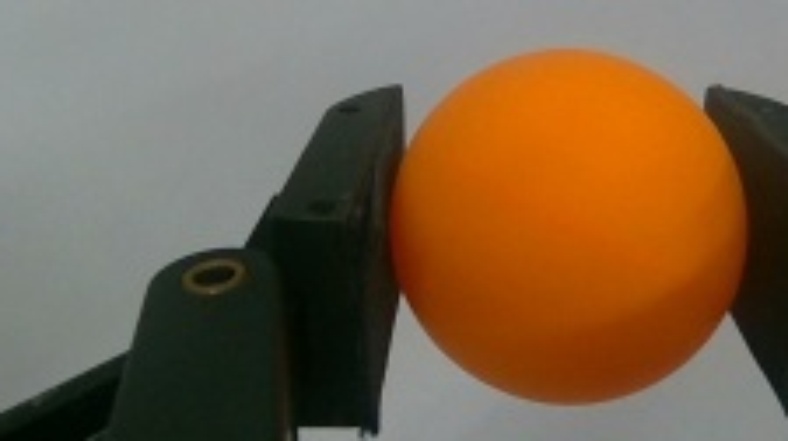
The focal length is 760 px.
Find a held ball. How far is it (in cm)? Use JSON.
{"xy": [569, 225], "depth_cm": 8.0}
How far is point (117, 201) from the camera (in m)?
0.22
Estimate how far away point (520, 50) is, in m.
0.28
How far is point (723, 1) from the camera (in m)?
0.30
